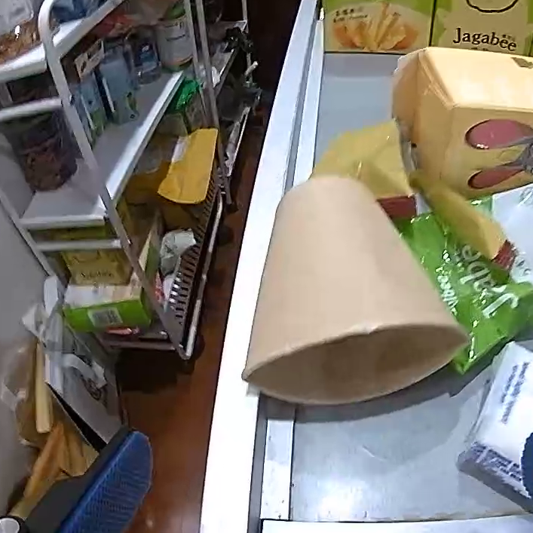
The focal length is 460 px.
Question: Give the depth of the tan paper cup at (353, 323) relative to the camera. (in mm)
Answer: 158 mm

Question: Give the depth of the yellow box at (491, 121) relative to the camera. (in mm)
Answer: 215 mm

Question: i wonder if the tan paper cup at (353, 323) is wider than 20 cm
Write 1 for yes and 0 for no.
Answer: 0

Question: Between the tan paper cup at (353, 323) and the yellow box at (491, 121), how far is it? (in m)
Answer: 0.138 m

